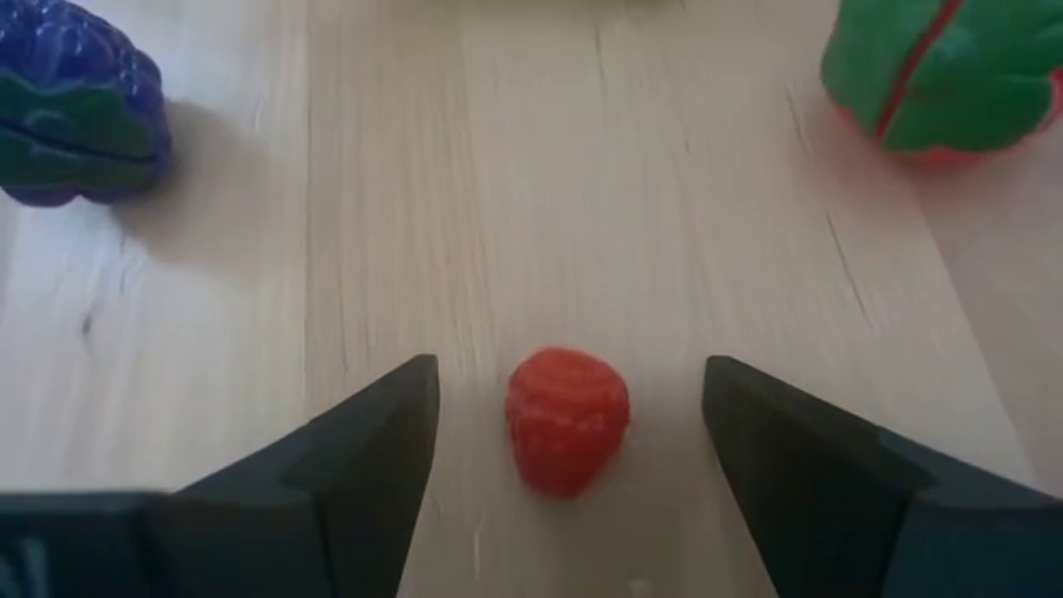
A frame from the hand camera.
How far should the jaws open to grab the red berry at (x=567, y=399)? Tell me briefly.
=> That'd be about 0.021 metres.
Estimate how far from the lens the red berry at (x=567, y=399) is. Tell me briefly.
=> 0.096 metres or so.
